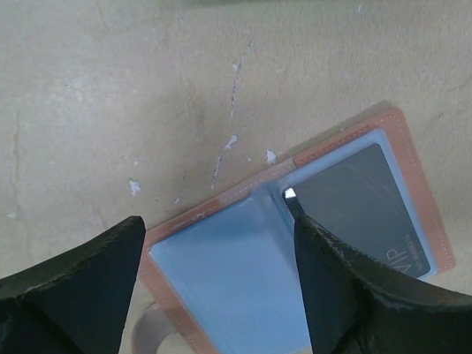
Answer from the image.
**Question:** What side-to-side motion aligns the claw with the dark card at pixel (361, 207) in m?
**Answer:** 0.073m right

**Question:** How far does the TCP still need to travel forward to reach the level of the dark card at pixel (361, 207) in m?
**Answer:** 0.021m

